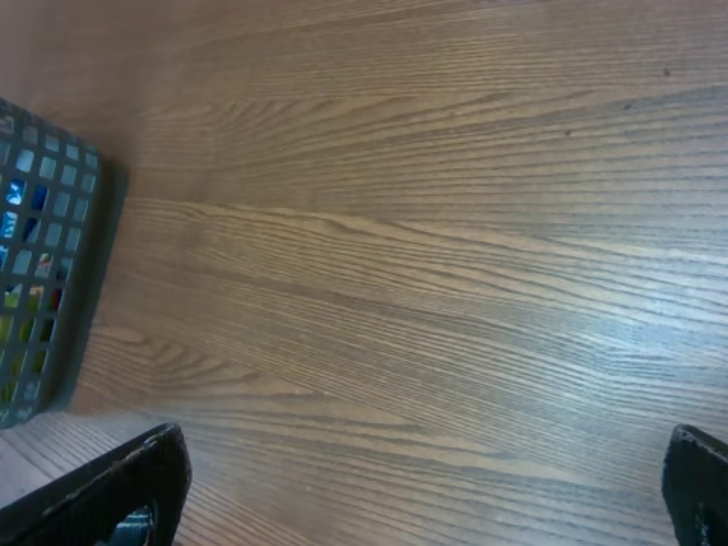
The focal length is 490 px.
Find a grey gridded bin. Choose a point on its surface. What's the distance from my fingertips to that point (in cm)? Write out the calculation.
Where the fingertips would meet: at (421, 451), depth ≈ 9.5 cm
Grey gridded bin: at (31, 184), depth ≈ 53.3 cm
Forward = object depth − fingertip depth = 53.3 − 9.5 = 43.8 cm
Right of the fingertips ≈ -42.9 cm
Down from the fingertips ≈ -12.9 cm
Straight-line distance = √(forward² + right² + down²) = √(43.8² + (-42.9)² + (-12.9)²) = 62.7 cm
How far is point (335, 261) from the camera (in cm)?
46.4
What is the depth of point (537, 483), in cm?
34.7
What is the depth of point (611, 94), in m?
0.374
